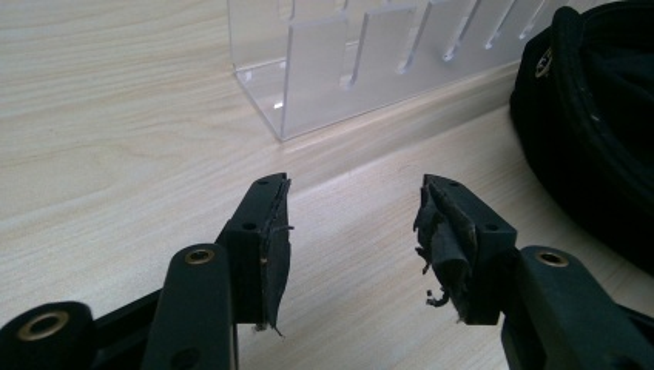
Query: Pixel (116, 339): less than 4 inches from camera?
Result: Yes
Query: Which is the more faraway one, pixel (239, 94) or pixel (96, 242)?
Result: That's pixel (239, 94).
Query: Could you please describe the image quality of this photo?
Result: The photo is evenly lit but slightly soft and grainy.
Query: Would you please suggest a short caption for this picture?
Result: Open black gripper above a pale wood-grain surface
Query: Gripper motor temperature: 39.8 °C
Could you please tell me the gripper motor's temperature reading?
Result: The gripper motor temperature reads 39.8 °C.
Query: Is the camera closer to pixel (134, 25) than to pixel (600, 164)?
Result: No
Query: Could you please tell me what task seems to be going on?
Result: Unclear; the open gripper isn't holding anything
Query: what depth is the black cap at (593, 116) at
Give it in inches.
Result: I'd say 6.3 inches.
